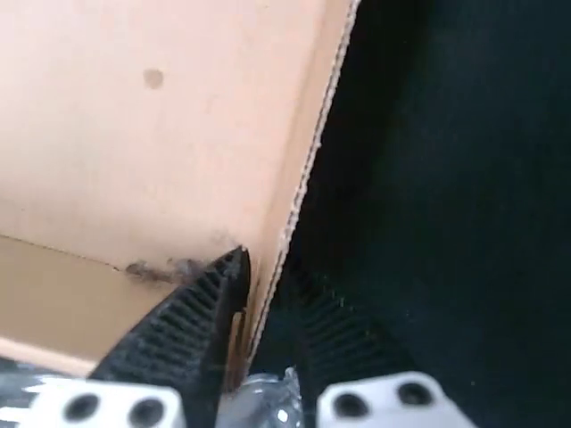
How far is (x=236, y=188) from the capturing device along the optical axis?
0.142 metres

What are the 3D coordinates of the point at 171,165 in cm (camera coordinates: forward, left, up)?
(14.2, 3.8, 1.5)

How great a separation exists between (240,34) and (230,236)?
6.8cm

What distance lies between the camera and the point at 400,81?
5.35 inches

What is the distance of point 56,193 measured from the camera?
0.145 meters

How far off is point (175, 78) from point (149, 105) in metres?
0.013

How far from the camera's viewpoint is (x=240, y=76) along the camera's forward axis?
0.440 feet

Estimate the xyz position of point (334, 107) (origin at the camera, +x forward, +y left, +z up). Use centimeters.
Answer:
(13.8, -1.8, 3.4)

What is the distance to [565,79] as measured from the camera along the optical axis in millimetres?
135

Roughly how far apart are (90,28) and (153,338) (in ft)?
0.335

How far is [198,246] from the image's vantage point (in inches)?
5.77

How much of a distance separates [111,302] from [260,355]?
58mm

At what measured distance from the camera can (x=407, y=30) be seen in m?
0.133

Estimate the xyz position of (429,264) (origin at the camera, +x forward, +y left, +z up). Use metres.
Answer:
(0.146, -0.054, -0.020)

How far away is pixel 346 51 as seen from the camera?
0.134 metres

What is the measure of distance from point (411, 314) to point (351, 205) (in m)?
0.047

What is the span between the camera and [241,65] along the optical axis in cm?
13.3

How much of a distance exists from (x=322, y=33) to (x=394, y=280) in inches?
3.47
